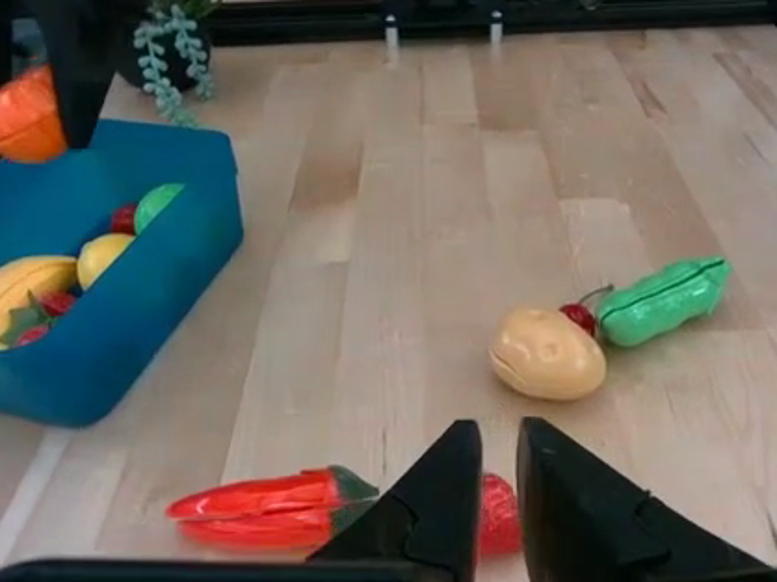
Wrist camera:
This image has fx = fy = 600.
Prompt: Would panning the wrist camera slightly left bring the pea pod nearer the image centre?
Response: no

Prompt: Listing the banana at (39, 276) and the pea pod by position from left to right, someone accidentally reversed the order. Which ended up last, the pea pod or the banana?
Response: the banana

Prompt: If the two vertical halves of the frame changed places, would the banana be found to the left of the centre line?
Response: no

